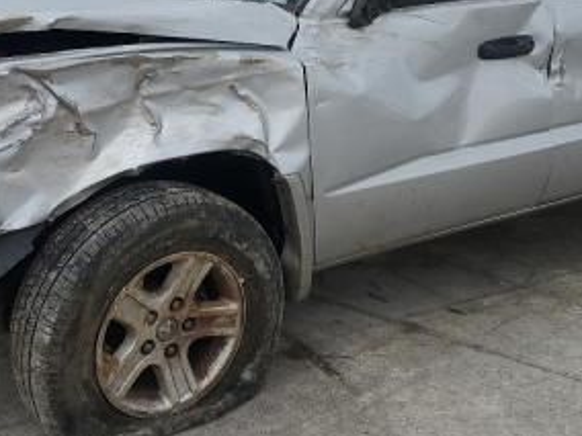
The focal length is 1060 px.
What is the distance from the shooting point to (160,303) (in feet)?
10.6

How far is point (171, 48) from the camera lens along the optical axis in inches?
124

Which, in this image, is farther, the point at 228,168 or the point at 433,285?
the point at 433,285

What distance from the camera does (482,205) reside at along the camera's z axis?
414 cm

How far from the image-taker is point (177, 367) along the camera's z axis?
3.34 meters

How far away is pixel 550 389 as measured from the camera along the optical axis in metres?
3.75

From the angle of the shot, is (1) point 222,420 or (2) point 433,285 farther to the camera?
(2) point 433,285

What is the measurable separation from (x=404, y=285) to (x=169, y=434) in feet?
5.52

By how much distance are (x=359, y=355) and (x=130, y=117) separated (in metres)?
1.42

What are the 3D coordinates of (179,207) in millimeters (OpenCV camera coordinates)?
(-332, -31, 3155)

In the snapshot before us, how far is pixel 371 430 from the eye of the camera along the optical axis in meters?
3.43

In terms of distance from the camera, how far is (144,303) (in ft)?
10.5

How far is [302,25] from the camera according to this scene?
3.47 metres

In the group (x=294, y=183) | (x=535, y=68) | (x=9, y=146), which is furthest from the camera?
(x=535, y=68)

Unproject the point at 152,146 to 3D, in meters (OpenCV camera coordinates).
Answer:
(-0.41, -0.21, 3.12)

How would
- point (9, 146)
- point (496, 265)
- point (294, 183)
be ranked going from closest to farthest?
point (9, 146), point (294, 183), point (496, 265)

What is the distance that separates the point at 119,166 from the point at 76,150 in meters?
0.13

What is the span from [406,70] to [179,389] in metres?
1.34

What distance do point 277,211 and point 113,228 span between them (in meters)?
0.72

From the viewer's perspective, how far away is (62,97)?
296 centimetres

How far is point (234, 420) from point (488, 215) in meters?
1.38

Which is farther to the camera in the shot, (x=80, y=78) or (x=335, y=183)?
(x=335, y=183)

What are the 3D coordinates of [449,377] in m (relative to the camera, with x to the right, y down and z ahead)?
(0.57, 0.57, 3.82)
